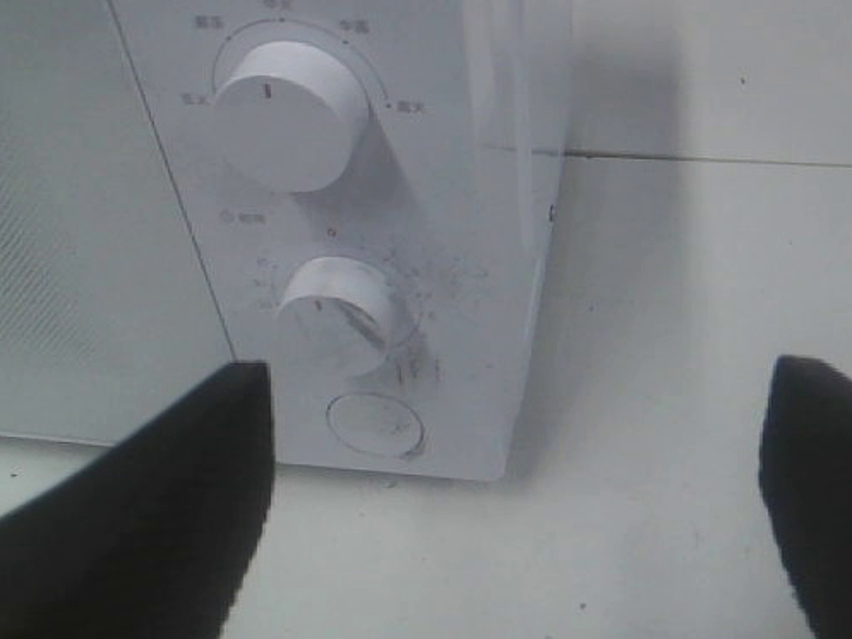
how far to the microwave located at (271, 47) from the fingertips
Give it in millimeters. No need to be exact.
137
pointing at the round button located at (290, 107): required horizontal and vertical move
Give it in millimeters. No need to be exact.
left: 54 / up: 17
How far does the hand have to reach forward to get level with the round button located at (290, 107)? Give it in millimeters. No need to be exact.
107
